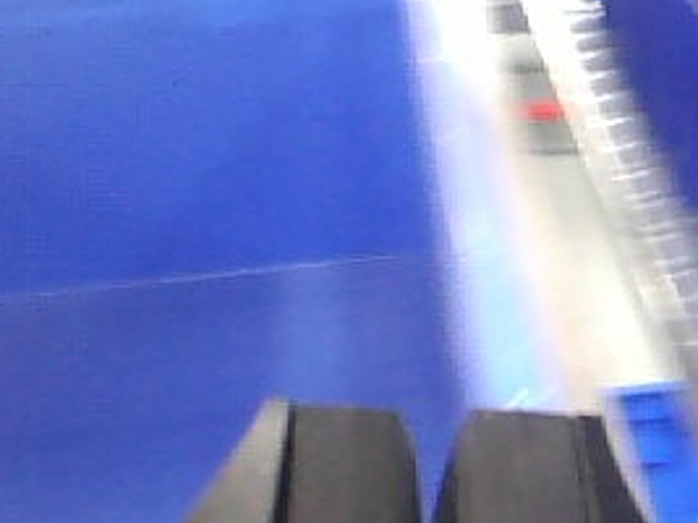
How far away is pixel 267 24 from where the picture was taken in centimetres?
57.6

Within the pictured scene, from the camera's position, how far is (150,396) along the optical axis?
56.4 centimetres

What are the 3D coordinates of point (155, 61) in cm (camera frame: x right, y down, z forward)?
(-8.7, -9.1, 58.4)

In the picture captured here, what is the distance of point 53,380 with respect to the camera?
0.585 m

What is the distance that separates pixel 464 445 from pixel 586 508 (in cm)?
1.2

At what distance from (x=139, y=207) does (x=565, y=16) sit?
0.479 m

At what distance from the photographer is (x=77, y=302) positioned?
2.080 ft

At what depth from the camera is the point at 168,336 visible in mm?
601

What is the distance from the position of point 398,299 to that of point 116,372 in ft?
0.433

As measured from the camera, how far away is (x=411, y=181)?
612mm

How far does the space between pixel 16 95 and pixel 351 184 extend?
0.159 metres

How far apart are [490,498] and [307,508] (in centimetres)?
1.5

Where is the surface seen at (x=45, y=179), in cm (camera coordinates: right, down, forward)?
(-14.2, -3.9, 61.2)

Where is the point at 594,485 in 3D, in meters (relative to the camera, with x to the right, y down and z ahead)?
(0.020, 0.018, 0.105)

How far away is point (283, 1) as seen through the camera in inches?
22.47

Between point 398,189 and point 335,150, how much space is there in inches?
1.42

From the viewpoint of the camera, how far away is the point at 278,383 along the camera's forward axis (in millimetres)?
561

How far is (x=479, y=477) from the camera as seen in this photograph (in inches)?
4.11
